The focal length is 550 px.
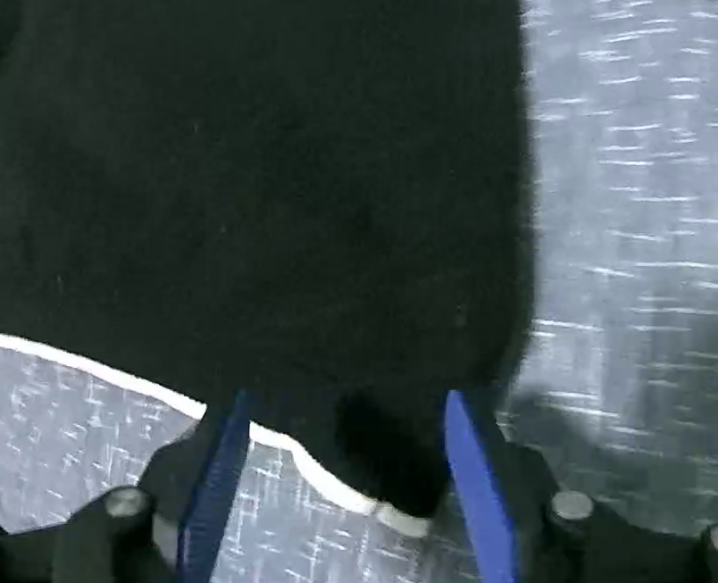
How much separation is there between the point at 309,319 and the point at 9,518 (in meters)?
0.216

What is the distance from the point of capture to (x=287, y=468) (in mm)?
169

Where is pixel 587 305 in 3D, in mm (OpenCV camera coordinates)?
(63, 4, 141)

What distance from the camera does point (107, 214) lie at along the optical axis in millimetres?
217

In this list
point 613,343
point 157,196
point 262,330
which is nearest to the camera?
point 613,343

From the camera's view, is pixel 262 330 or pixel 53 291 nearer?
pixel 262 330

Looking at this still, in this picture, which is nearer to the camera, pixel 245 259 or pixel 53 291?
pixel 245 259

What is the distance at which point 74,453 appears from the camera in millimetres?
214

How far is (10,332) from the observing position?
0.241m

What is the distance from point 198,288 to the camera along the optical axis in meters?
0.191

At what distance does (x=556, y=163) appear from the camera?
15.1 centimetres

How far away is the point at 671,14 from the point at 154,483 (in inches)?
7.52

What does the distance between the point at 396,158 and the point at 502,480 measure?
0.107 metres

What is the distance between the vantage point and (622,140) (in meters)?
0.143

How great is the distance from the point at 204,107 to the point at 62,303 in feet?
0.362

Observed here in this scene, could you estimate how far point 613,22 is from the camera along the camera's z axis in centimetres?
14.9

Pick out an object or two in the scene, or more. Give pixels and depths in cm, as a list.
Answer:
- sweater [215, 49]: 20.4 cm

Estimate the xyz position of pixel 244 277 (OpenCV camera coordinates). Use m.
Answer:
(-0.039, -0.005, 0.184)
